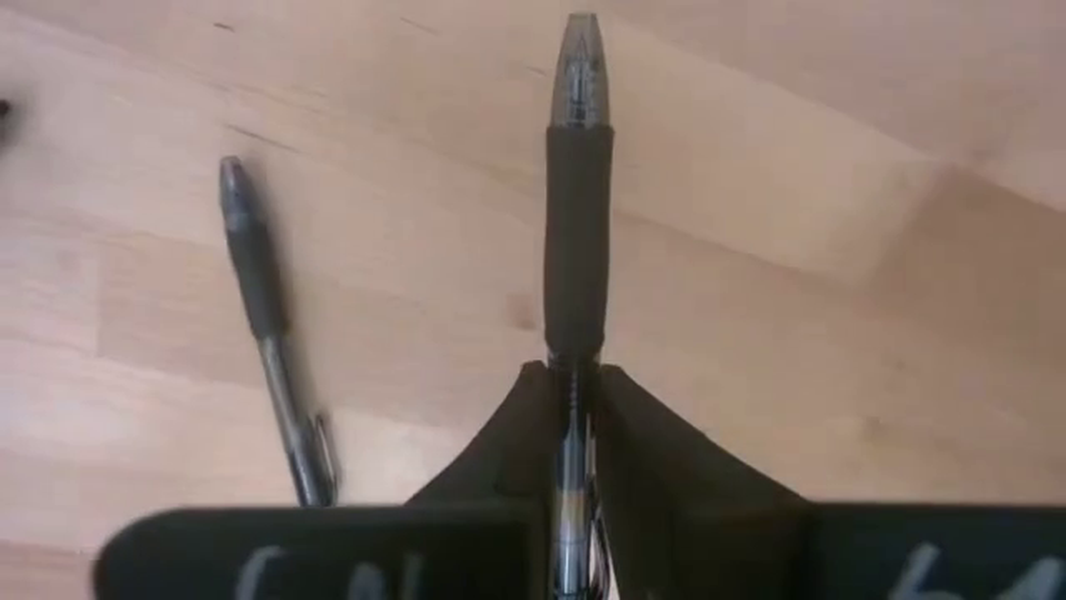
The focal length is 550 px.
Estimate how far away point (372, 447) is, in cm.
19.5
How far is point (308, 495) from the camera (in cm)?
19.6
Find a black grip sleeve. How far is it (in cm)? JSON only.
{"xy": [250, 244], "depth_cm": 15.0}
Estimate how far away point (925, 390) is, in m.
0.20
